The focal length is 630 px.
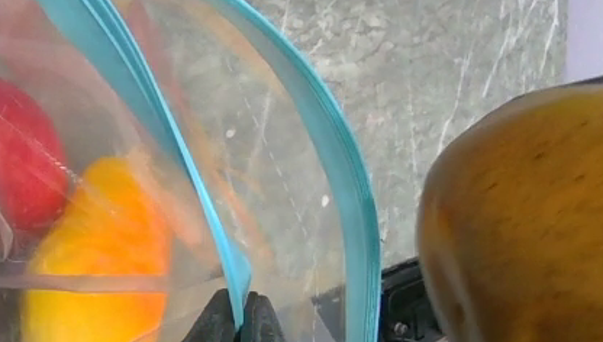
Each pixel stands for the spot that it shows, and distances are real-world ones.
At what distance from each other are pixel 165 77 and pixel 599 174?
33.3cm

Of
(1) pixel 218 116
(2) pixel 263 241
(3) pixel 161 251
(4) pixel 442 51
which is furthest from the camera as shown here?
(4) pixel 442 51

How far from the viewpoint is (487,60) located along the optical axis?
2.117ft

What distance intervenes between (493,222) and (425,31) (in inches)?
19.87

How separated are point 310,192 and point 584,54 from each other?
0.479 m

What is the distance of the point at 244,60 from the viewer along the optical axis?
1.389 ft

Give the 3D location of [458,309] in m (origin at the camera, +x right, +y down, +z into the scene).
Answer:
(0.024, 0.021, 0.095)

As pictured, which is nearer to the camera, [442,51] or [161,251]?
[161,251]

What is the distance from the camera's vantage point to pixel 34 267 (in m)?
0.245

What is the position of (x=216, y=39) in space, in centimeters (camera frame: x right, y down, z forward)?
(-5.5, -8.3, 40.9)

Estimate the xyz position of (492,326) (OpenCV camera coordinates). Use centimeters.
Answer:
(2.7, 2.2, 8.7)

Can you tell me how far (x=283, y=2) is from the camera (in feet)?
1.471

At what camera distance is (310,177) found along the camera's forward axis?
0.457 m

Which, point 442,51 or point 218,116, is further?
point 442,51

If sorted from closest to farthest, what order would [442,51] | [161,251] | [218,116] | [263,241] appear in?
[161,251] → [218,116] → [263,241] → [442,51]

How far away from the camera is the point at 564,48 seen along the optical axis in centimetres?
76.7

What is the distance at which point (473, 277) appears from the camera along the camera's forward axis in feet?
0.293

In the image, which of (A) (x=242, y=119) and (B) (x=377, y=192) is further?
(B) (x=377, y=192)

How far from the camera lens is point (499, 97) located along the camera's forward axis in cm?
66.6

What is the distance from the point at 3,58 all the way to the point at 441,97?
416 mm

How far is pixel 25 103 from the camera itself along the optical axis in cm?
26.3

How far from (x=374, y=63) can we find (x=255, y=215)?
0.560ft

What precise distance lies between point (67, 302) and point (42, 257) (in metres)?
0.023
